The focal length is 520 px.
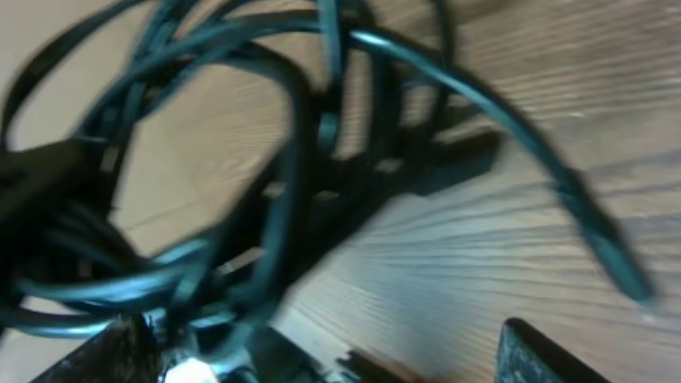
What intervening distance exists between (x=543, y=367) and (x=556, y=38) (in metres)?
0.138

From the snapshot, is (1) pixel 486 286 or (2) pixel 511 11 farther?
(1) pixel 486 286

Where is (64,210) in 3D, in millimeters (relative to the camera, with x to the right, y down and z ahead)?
(-80, 5, 148)

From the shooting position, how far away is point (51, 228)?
146mm

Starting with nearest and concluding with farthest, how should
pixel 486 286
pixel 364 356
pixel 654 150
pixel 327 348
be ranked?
1. pixel 654 150
2. pixel 486 286
3. pixel 364 356
4. pixel 327 348

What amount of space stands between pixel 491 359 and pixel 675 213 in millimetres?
163

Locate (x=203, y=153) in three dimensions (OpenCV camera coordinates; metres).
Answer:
(-0.191, -0.054, 0.717)

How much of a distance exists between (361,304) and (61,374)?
1.264ft

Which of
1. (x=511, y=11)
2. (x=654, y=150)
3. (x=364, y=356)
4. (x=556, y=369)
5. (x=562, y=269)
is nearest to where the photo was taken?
(x=556, y=369)

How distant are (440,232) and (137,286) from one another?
20.0cm

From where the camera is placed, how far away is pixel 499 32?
19.9 cm

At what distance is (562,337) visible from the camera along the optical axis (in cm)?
24.5

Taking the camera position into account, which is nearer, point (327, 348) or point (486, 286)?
point (486, 286)

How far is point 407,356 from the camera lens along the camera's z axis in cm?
40.9

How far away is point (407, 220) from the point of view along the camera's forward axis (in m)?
0.320

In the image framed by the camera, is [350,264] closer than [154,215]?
Yes

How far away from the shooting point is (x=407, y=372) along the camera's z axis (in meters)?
0.423

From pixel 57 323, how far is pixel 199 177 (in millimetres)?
703

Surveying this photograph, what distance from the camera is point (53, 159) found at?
15.0cm

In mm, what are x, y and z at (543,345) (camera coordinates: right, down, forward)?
(31, 24, 82)

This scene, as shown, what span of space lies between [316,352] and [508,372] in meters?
0.571

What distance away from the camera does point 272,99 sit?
42.4cm

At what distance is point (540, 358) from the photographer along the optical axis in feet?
0.259
